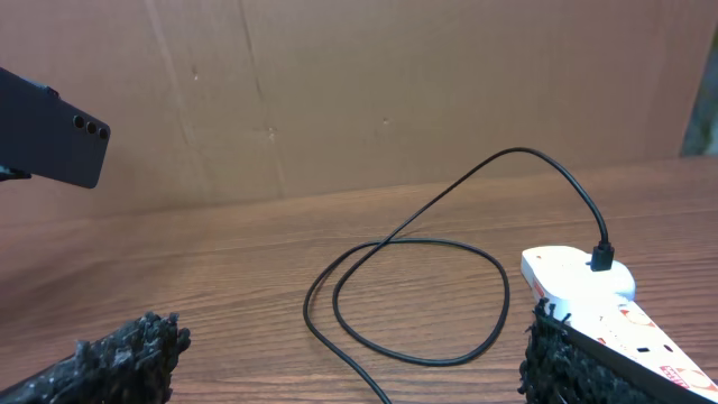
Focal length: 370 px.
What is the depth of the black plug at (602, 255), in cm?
28.6
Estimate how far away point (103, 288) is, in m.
0.468
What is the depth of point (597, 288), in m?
0.274
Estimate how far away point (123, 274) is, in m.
0.492
